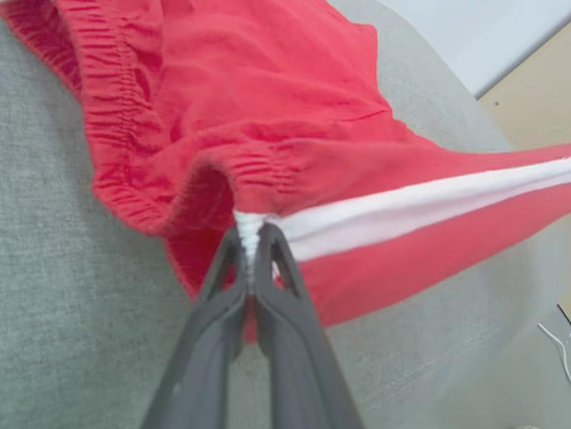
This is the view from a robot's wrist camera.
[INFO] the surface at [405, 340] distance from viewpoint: 25 cm
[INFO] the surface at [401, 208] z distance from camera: 16 cm
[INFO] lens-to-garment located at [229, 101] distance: 21 cm
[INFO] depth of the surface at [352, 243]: 15 cm
